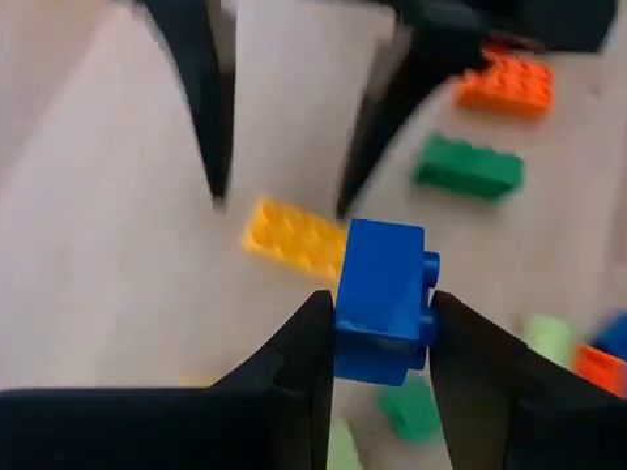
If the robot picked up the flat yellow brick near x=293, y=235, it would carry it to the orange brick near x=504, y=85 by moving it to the right in the frame.
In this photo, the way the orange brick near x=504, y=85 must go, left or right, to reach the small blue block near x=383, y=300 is left.
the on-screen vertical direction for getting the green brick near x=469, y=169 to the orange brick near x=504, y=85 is up
